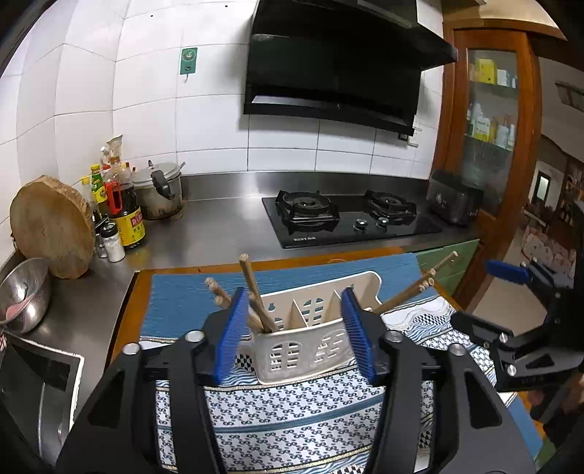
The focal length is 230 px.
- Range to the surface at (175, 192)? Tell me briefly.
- About 77.2 cm from the camera.
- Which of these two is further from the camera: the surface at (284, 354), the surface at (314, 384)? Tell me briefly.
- Probably the surface at (314, 384).
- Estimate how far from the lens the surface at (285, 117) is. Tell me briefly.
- 91.2 cm.
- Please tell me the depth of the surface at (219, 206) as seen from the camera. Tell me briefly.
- Looks like 90.5 cm.
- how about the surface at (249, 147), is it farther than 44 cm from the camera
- yes
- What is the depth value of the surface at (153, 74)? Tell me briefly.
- The depth is 63.1 cm.
